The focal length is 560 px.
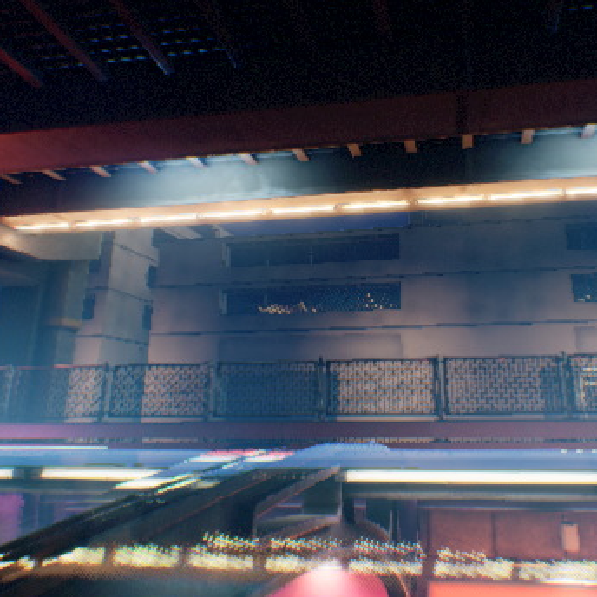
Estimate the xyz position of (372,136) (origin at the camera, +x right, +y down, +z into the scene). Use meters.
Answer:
(1.87, -4.09, 13.39)

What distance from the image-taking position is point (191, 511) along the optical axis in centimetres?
209

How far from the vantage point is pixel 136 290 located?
4056 centimetres

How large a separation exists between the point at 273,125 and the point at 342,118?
5.62ft

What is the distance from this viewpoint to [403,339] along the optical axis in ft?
105

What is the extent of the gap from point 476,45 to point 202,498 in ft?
38.7

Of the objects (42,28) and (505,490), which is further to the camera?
(42,28)

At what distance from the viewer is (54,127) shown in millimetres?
13992

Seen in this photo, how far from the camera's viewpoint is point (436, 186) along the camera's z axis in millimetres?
16481

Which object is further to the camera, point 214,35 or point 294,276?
point 294,276

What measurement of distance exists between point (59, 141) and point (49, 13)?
343 cm

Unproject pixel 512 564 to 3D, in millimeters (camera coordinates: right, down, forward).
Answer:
(3842, 4650, 10013)

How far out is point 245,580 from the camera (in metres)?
2.74

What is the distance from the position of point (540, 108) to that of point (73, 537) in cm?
1266

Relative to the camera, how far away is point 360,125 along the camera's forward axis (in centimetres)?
1289

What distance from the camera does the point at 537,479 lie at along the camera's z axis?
12.6 ft

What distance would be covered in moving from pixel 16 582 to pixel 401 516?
9237 millimetres

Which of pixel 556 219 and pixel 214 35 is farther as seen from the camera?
pixel 556 219

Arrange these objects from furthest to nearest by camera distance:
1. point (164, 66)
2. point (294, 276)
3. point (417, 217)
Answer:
point (417, 217) > point (294, 276) > point (164, 66)

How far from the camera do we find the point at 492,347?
99.4 ft

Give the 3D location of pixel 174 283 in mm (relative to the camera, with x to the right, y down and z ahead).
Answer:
(-7605, -1174, 36749)

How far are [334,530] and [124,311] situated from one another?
3678 centimetres

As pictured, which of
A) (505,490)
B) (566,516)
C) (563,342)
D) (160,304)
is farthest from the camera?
(160,304)
